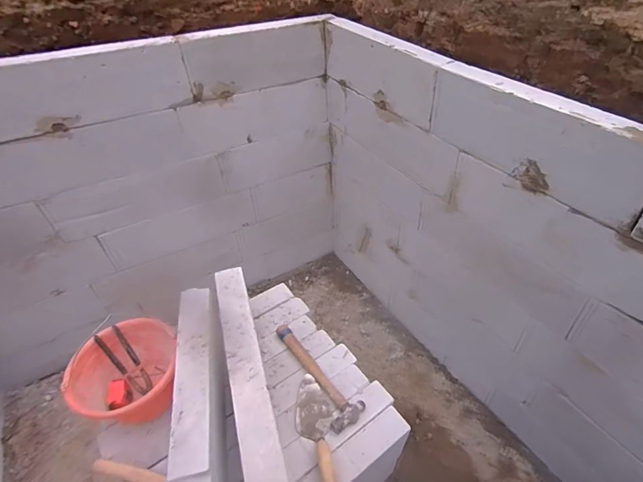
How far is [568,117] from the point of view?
0.753 m

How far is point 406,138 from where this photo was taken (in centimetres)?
123.2

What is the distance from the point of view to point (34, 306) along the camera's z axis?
56.82 inches

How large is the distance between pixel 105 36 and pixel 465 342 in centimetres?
160.6

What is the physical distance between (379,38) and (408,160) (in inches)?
15.44

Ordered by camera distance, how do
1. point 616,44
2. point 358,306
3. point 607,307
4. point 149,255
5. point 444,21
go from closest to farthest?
point 616,44 < point 607,307 < point 444,21 < point 149,255 < point 358,306

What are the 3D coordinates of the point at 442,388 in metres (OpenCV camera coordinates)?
(0.502, 0.607, 1.496)

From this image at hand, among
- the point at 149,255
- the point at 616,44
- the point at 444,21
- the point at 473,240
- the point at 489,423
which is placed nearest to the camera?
the point at 616,44

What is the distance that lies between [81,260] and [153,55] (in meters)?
0.780

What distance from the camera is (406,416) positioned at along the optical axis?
148.9 cm

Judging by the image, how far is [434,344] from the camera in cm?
158.6

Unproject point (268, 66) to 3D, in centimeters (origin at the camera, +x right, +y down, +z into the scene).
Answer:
(-18.4, -62.2, 135.7)

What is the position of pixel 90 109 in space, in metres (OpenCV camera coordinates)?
(-0.683, -0.391, 1.178)

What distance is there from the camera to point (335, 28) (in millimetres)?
1314

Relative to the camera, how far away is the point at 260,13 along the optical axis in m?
1.345

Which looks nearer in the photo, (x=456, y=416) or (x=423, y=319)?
(x=456, y=416)

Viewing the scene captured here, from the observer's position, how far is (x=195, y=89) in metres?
1.285

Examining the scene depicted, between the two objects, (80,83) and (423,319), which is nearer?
(80,83)

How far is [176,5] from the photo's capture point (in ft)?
3.967

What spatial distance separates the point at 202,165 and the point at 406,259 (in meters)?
0.894

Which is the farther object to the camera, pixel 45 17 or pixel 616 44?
pixel 45 17

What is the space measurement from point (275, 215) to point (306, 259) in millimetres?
341

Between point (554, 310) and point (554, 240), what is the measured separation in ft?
0.736
